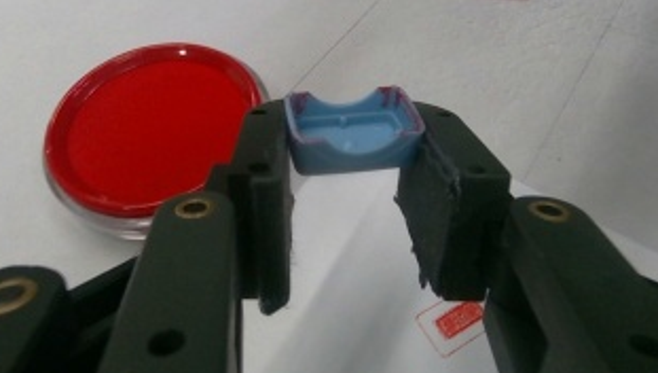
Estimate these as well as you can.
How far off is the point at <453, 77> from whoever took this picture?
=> 7.3 inches.
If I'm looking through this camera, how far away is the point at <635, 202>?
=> 6.1 inches.
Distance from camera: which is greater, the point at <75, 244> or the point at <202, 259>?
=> The point at <75, 244>.
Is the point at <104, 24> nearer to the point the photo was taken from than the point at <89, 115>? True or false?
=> False.
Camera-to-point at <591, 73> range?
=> 7.3 inches.
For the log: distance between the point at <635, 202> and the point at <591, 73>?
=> 2.3 inches.
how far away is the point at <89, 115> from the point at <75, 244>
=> 1.8 inches.
